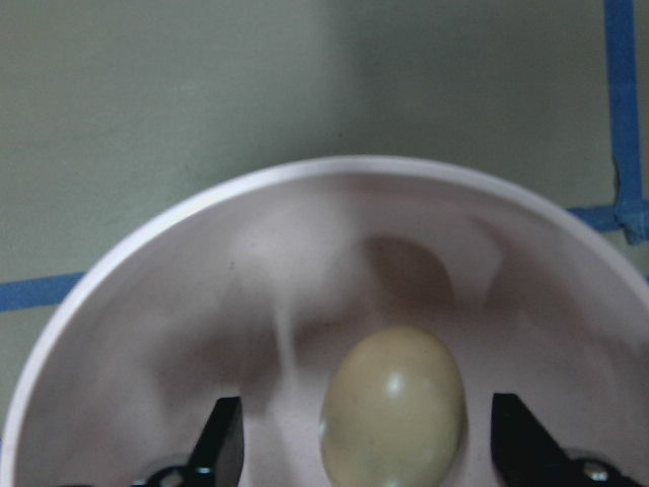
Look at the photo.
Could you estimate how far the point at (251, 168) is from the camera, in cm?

Somewhere near 15.8 cm.

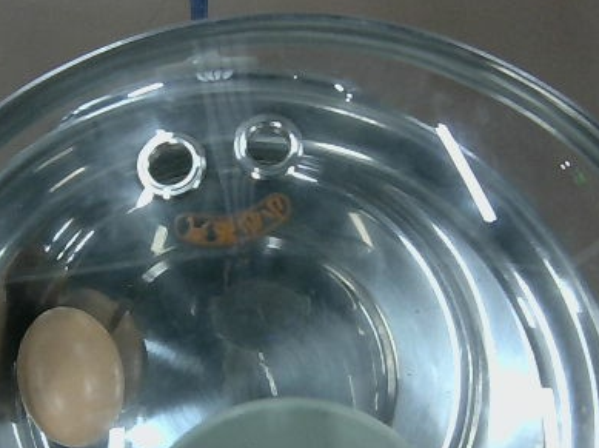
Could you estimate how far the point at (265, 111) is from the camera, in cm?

Somewhere near 22.1 cm.

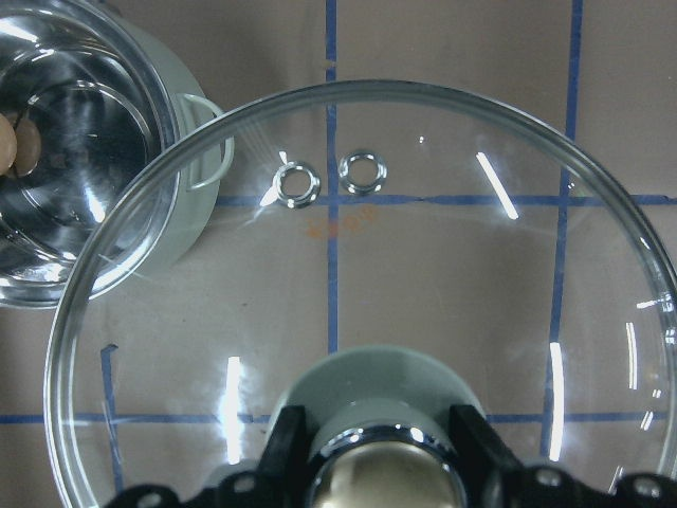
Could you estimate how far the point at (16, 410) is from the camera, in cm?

Somewhere near 53.1 cm.

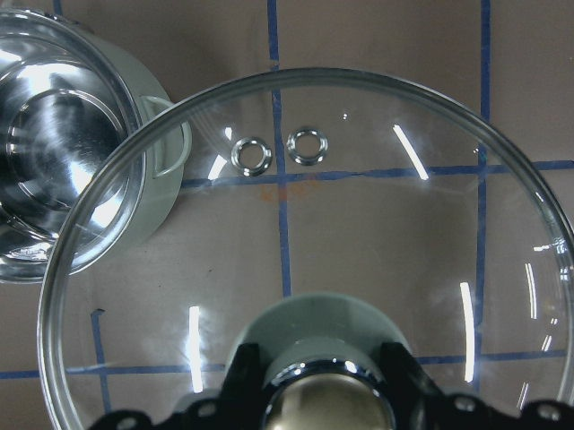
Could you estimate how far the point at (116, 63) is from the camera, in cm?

Somewhere near 36.5 cm.

